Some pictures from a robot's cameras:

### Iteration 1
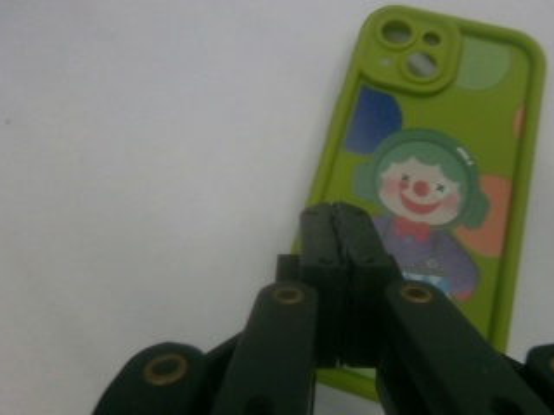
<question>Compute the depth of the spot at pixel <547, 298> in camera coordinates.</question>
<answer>13.2 cm</answer>
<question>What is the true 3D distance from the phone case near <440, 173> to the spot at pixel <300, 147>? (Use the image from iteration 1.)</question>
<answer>5.6 cm</answer>

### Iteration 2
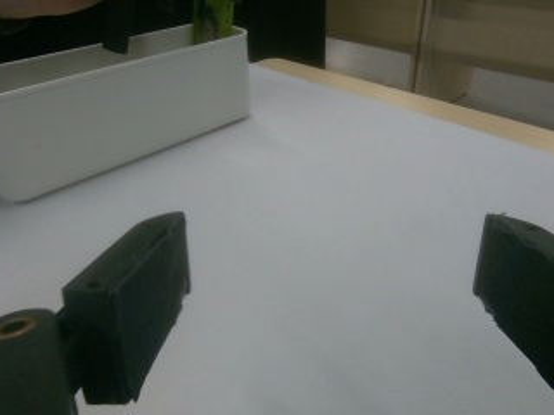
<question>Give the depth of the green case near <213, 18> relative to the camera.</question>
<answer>41.5 cm</answer>
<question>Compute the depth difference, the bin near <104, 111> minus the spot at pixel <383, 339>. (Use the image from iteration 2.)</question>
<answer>13.9 cm</answer>
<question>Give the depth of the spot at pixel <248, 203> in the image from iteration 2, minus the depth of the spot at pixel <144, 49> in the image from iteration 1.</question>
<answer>14.1 cm</answer>
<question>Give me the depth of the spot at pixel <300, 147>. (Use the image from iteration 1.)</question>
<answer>15.7 cm</answer>
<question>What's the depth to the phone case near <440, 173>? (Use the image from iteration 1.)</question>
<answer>13.6 cm</answer>
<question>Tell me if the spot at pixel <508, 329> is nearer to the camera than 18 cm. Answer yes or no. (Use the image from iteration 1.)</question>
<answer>Yes</answer>
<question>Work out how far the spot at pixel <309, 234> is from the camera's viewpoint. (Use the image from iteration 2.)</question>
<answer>28.1 cm</answer>
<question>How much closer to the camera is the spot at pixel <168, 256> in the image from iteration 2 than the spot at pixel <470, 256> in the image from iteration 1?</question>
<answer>4.3 cm</answer>
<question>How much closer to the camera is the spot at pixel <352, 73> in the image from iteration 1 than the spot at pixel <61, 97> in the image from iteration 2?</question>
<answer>16.9 cm</answer>
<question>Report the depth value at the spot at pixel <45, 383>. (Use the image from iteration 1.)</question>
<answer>13.8 cm</answer>
